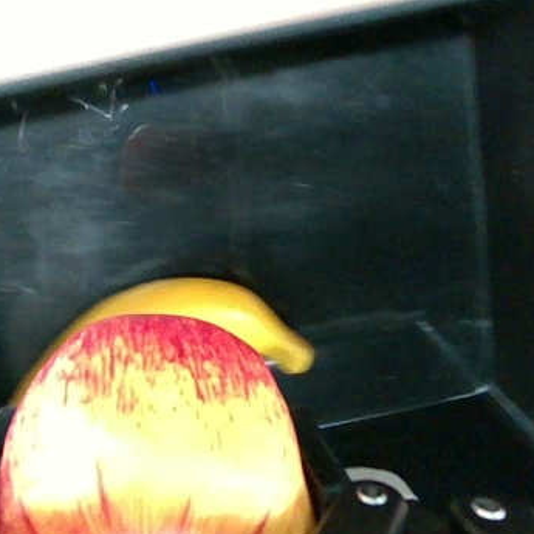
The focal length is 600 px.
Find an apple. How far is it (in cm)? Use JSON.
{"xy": [150, 452], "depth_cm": 11.3}
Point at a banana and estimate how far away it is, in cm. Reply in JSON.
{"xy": [219, 304], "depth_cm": 29.1}
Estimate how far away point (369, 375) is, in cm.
34.0
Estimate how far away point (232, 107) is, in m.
0.295
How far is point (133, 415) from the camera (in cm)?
11.9
